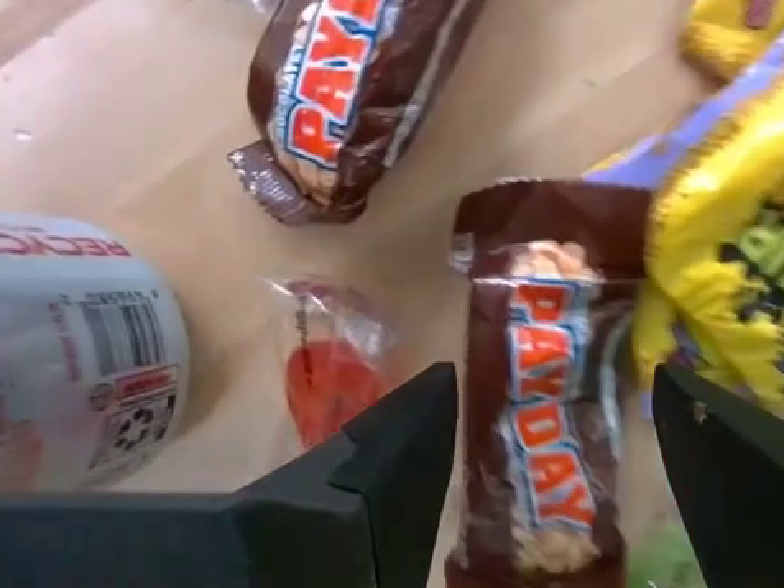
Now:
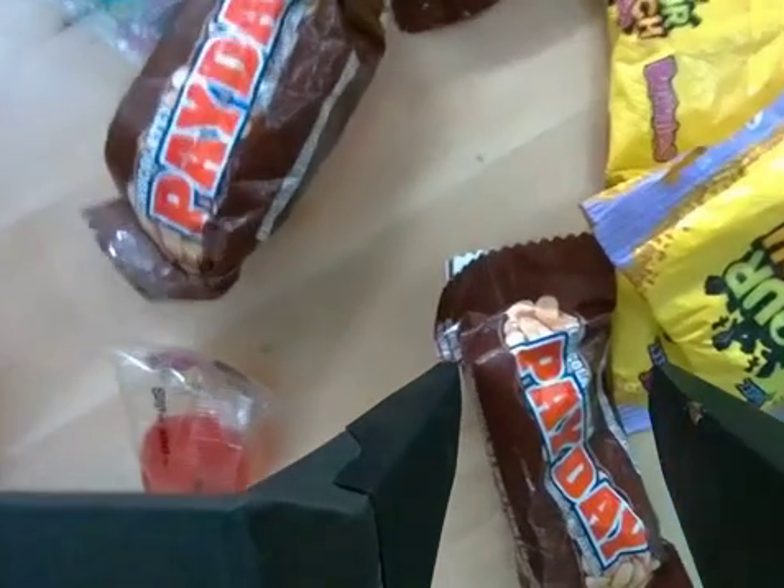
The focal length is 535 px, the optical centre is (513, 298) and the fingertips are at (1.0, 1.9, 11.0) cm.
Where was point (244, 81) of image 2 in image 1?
[369, 8]
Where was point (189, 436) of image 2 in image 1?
[329, 358]
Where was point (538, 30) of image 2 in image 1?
out of view
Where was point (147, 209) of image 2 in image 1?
[285, 143]
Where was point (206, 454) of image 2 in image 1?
[344, 375]
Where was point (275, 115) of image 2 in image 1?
[399, 40]
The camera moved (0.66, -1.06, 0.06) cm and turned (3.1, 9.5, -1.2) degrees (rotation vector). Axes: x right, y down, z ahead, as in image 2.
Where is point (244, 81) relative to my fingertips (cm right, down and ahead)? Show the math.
Same point in image 1: (369, 8)
Lens distortion: small
With the camera's turn undone = (369, 8) rotated by (-3.1, -9.5, 1.2) degrees = (280, 25)
Parallax in y = 25 - 81 = -56 px
Pixels from centre = 25 - 298 = -273 px
Depth = (focal length · move down - pixels from centre · move ahead) / parallax = (535 · (-1.06) - (-273) · 0.06) / (-56) = (-567.1 - (-16.38)) / (-56) = -550.72 / (-56) = 9.8 cm
Right of the camera = (x - centre x) · depth / focal length = (244 - 513) · 9.8 / 535 = -4.9 cm
Down from the camera = (y - centre y) · depth / focal length = (81 - 298) · 9.8 / 535 = -4.0 cm
Offset = (right, down, depth) - fingertips = (-4.9, -4.0, 9.8) - (1.0, 1.9, 11.0) = (-5.9, -5.9, -1.2) cm
If I closed now, would that point be between the fingertips? no
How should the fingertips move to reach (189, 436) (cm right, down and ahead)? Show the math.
Same point in image 1: (329, 358)
Lens distortion: small
With the camera's turn undone = (329, 358) rotated by (-3.1, -9.5, 1.2) degrees = (219, 388)
Parallax in y = 388 - 436 = -48 px
Pixels from centre = 388 - 298 = 90 px
Depth = (focal length · move down - pixels from centre · move ahead) / parallax = (535 · (-1.06) - 90 · 0.06) / (-48) = (-567.1 - 5.4) / (-48) = -572.5 / (-48) = 11.9 cm
Right of the camera = (x - centre x) · depth / focal length = (189 - 513) · 11.9 / 535 = -7.2 cm
Down from the camera = (y - centre y) · depth / focal length = (436 - 298) · 11.9 / 535 = 3.1 cm
Offset = (right, down, depth) - fingertips = (-7.2, 3.1, 11.9) - (1.0, 1.9, 11.0) = (-8.2, 1.2, 0.9) cm
If I closed now, would that point be between the fingertips? no
